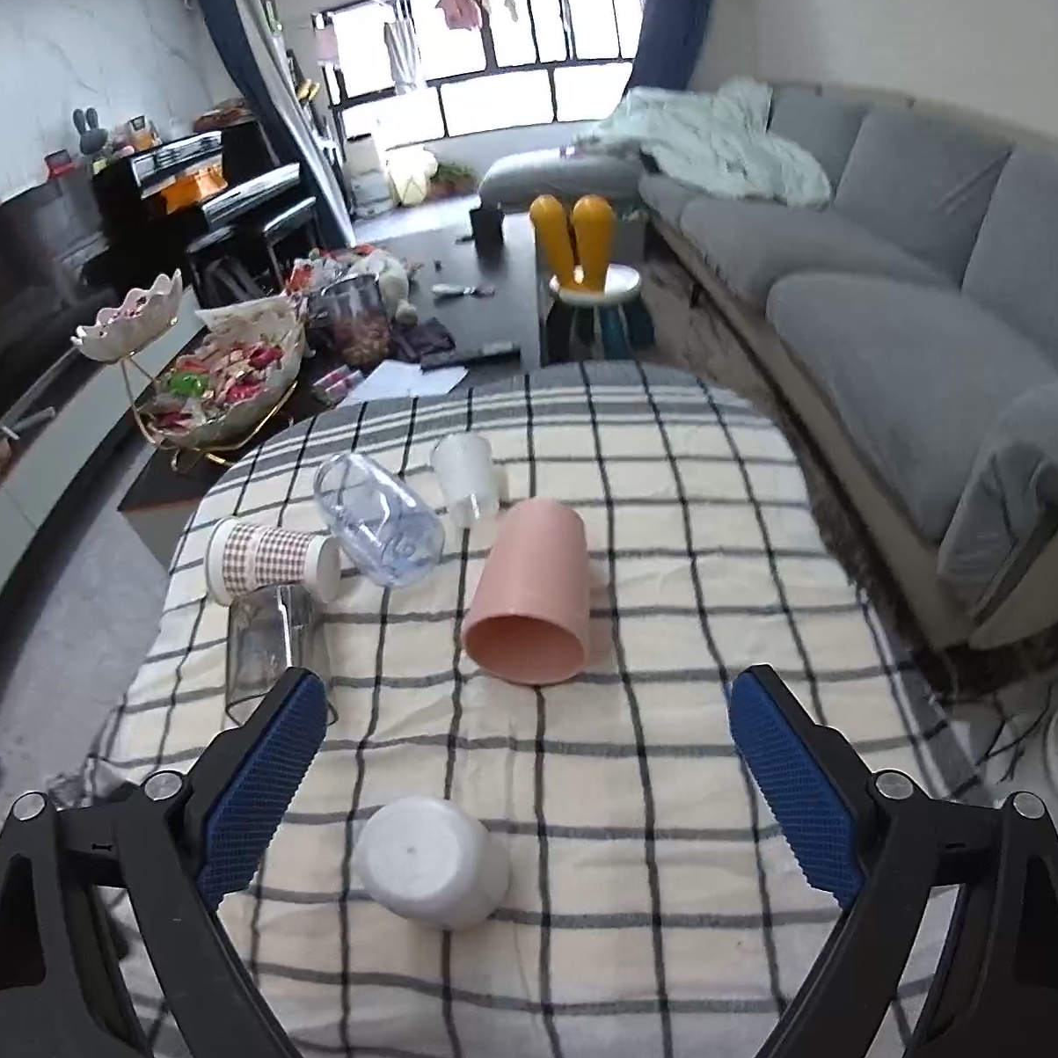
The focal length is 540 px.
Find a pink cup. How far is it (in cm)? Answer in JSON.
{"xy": [531, 594], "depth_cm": 29.3}
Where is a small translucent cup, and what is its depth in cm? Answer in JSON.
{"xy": [465, 470], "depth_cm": 41.9}
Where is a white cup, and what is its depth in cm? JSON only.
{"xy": [430, 865], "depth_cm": 19.7}
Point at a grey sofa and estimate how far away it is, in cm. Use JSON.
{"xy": [960, 298], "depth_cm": 86.8}
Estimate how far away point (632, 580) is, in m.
0.374
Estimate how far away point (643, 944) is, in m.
0.208
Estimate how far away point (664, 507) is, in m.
0.418
